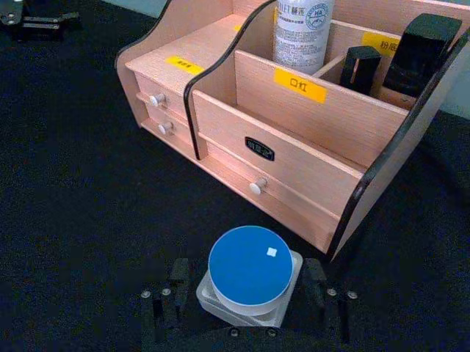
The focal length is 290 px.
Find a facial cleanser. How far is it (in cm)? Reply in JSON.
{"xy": [301, 30], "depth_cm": 22.6}
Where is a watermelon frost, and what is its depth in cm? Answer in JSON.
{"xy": [250, 268], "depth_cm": 17.5}
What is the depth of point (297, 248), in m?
0.250
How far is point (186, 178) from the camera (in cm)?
30.9
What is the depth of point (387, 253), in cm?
23.7
